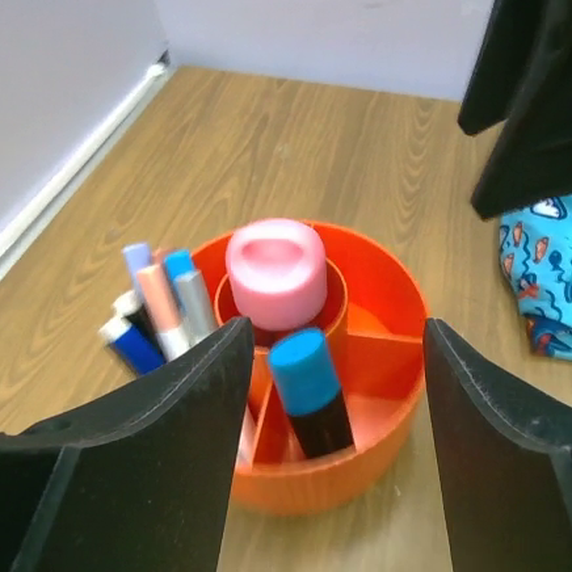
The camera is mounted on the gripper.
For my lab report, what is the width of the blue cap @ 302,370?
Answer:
26mm
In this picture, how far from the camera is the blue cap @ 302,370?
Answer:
210mm
